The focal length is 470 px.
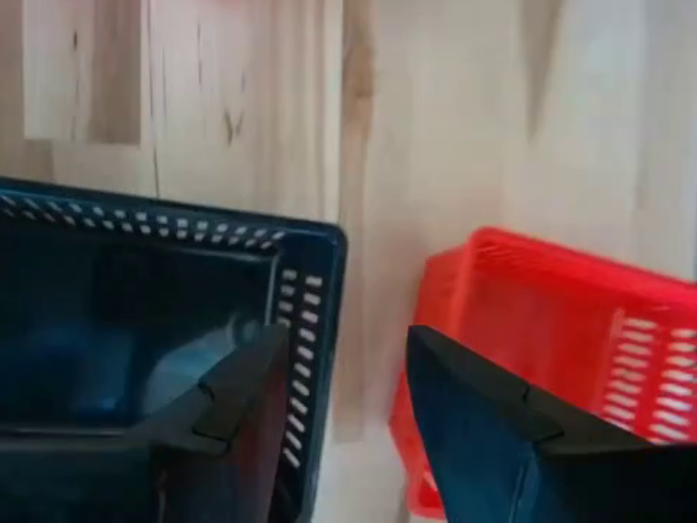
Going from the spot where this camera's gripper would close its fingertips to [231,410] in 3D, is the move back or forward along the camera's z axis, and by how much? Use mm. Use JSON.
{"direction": "back", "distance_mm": 46}

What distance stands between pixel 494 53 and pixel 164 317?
0.20 metres

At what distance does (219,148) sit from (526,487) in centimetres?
17.9

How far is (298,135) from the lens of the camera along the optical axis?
0.21m

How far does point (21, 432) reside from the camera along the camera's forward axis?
0.594 ft

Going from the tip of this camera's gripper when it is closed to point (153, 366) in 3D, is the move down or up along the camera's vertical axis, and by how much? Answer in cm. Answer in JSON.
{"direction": "down", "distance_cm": 2.6}

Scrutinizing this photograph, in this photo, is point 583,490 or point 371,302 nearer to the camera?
point 583,490

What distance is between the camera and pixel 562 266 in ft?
0.67

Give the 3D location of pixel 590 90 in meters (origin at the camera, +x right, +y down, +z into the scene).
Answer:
(0.130, -0.092, 0.263)

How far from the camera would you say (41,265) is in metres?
0.18

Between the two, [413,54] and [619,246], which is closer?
[413,54]

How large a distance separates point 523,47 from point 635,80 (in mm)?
75

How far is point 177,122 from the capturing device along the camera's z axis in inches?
7.67

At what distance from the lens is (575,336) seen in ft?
0.85

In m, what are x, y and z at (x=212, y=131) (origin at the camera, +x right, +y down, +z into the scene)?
(-0.059, -0.056, 0.200)

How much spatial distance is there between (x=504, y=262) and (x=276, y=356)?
15.6 cm

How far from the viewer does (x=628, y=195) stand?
0.28 m

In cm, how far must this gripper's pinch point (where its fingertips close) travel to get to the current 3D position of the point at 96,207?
9.1

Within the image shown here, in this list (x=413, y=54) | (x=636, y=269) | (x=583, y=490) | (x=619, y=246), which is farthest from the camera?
(x=619, y=246)

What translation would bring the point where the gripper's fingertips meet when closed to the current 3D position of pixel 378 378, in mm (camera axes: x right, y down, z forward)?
(13, 38, 124)

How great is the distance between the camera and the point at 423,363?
0.09 meters

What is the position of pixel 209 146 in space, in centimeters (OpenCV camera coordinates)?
(-6.0, -5.0, 20.0)

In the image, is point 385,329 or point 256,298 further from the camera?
point 385,329

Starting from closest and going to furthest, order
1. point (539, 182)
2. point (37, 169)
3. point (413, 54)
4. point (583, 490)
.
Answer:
point (583, 490), point (37, 169), point (413, 54), point (539, 182)

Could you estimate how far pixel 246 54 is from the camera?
202mm

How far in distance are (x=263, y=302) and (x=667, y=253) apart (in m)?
0.24

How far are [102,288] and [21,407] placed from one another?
5.9 cm
